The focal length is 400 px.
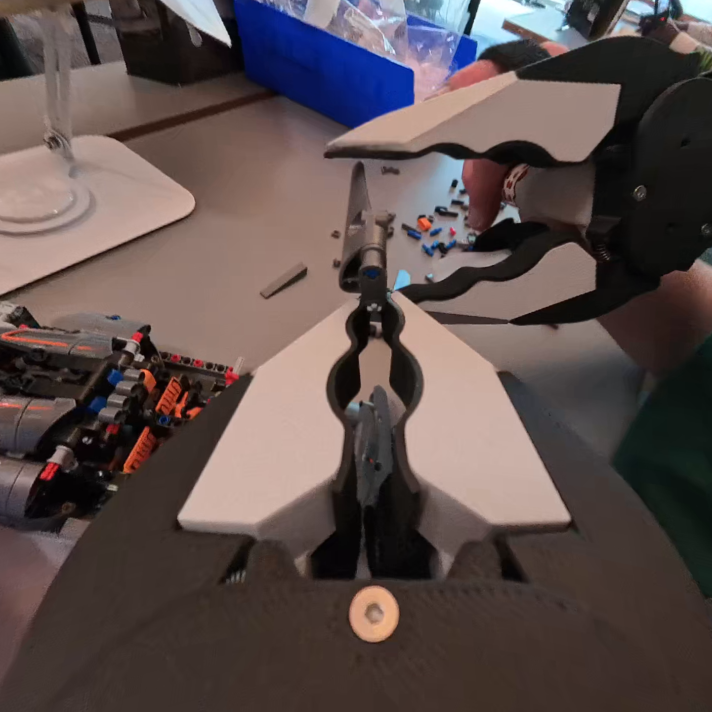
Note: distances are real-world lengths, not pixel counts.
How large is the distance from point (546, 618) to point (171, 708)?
0.141 ft

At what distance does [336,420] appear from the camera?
8.3 centimetres

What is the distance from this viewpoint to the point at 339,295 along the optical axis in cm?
35.9

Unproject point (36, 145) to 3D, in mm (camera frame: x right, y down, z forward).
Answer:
(-323, -217, 412)

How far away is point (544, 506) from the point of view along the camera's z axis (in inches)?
2.57

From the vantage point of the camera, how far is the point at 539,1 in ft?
14.803

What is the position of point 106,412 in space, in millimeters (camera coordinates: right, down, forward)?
(-123, 27, 206)

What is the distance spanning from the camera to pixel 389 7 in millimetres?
565

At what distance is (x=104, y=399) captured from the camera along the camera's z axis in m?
0.217

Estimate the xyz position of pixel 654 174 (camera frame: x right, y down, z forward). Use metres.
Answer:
(0.113, -0.069, 0.141)

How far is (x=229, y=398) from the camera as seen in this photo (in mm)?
89

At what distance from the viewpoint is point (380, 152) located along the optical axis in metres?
0.126

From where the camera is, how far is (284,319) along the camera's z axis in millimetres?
334

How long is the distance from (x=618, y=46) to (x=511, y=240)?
0.073 m
